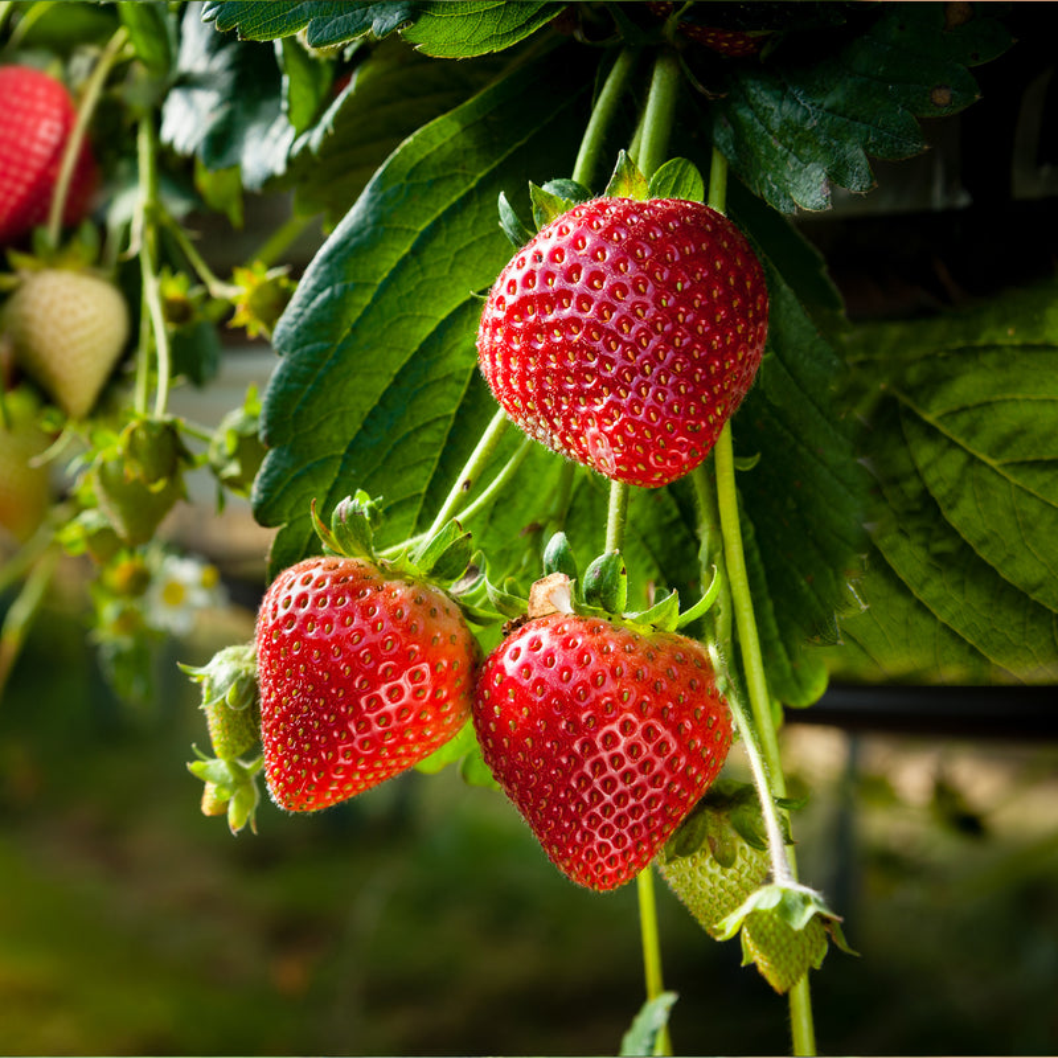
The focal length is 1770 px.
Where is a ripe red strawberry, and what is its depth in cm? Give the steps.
Location: (628, 333)
Opposite edges: (525, 431), (737, 230)
Apparent size = √((737 − 525)² + (431 − 230)²) = 292 px
True size ≈ 4.0 cm
Distance from the camera = focal length × true size ÷ apparent size = 1770 × 4.0 ÷ 292 = 24.2 cm
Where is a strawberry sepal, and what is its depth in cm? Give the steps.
Location: (783, 931)
Opposite edges: (716, 926), (847, 940)
Apparent size = √((847 − 716)² + (940 − 926)²) = 132 px
True size ≈ 1.7 cm
Distance from the camera = focal length × true size ÷ apparent size = 1770 × 1.7 ÷ 132 = 22.8 cm
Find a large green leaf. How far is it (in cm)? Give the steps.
Location: (405, 311)
Opposite edges: (282, 561), (560, 53)
Apparent size = √((560 − 282)² + (561 − 53)²) = 579 px
True size ≈ 9.6 cm
Distance from the camera = focal length × true size ÷ apparent size = 1770 × 9.6 ÷ 579 = 29.3 cm
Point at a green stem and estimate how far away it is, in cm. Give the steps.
Location: (745, 610)
Opposite edges: (721, 431), (776, 880)
Apparent size = √((776 − 721)² + (880 − 431)²) = 452 px
True size ≈ 6.5 cm
Distance from the camera = focal length × true size ÷ apparent size = 1770 × 6.5 ÷ 452 = 25.5 cm
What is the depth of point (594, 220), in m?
0.24
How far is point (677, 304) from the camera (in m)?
0.24
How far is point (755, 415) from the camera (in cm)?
28.9
